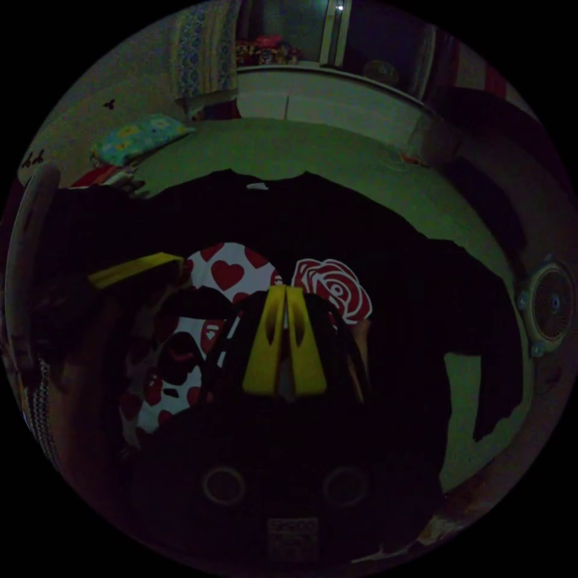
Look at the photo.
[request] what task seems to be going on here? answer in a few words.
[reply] folding a black shirt
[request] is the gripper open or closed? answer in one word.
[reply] closed
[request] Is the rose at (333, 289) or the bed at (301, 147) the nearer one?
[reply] the rose
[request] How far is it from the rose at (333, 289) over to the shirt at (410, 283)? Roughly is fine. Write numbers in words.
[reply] fourteen centimetres
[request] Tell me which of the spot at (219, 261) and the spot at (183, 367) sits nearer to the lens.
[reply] the spot at (183, 367)
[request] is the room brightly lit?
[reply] no, the room is quite dark.
